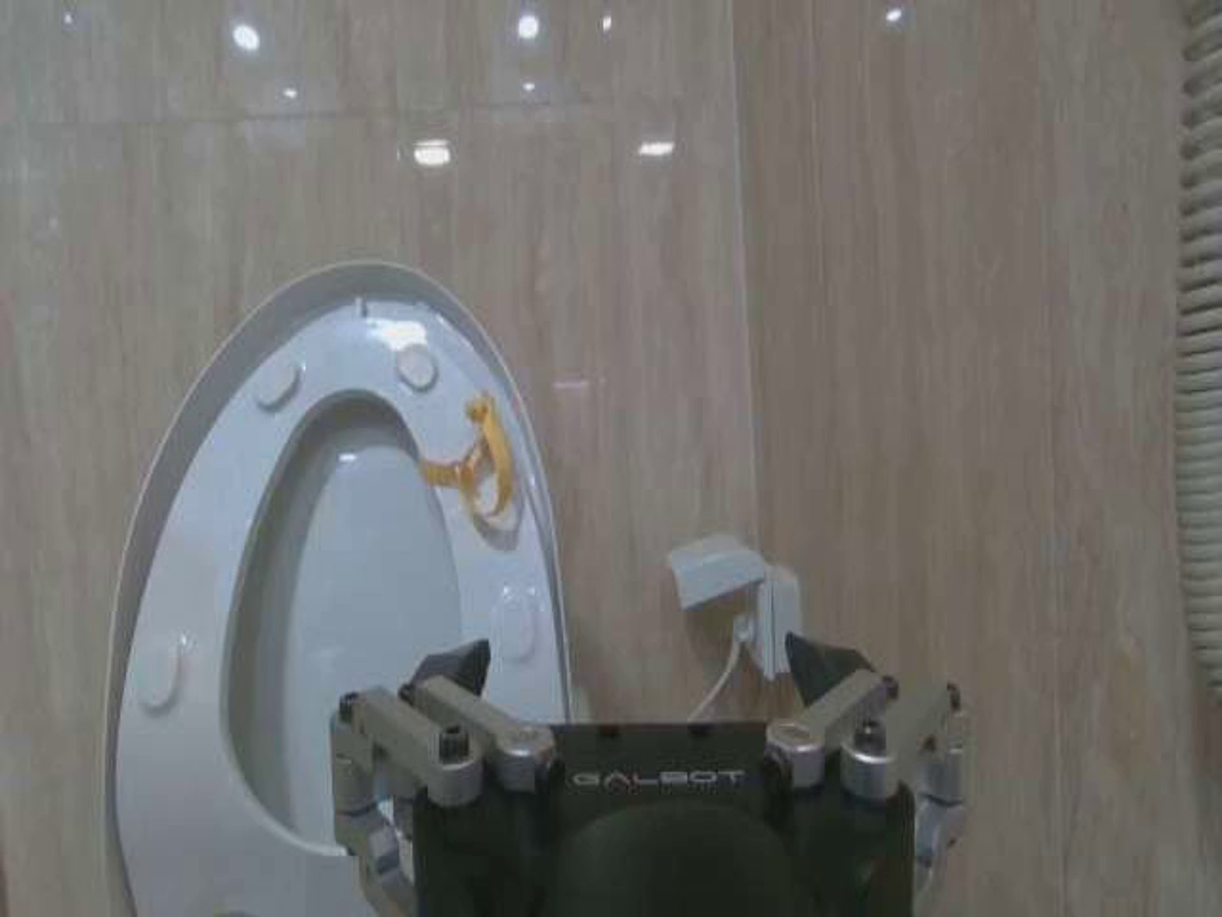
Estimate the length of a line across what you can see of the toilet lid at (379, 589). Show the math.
Real span ≈ 36.4 cm
Opposite edges: (119, 589), (558, 589)
Span in pixels = 558 - 119 = 439 px
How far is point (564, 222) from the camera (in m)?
0.855
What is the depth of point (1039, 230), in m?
0.367
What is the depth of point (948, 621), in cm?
46.6
